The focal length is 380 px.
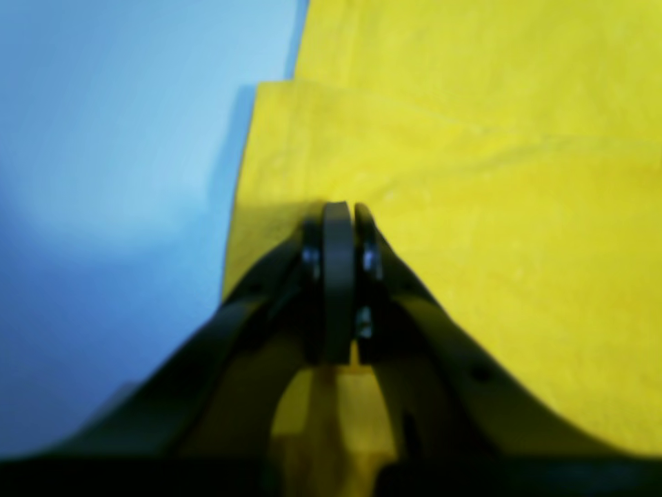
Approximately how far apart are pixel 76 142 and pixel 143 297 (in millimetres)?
59

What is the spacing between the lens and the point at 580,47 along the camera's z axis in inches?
5.61

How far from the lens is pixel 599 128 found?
0.140m

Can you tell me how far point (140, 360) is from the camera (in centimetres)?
12.3

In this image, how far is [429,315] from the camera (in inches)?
2.92

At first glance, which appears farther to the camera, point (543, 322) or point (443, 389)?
point (543, 322)

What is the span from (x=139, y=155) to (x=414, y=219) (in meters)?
0.098

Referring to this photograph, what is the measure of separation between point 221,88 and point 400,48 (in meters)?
0.070

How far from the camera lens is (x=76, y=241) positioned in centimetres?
12.7

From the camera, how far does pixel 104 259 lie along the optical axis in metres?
0.126

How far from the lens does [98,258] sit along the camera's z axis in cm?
12.6

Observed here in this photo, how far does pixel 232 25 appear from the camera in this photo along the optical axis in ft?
0.435

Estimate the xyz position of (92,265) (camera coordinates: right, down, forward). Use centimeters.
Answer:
(-8.0, 0.6, 12.6)

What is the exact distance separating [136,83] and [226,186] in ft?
0.156

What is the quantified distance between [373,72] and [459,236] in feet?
0.232

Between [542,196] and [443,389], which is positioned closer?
[443,389]

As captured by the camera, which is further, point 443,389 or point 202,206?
point 202,206

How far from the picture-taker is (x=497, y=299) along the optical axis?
133 millimetres

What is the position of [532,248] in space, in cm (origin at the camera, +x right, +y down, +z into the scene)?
(7.1, 0.0, 13.2)

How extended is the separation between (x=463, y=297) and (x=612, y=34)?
0.117 meters

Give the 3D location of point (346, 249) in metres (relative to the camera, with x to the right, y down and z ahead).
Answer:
(0.004, 0.000, 0.092)
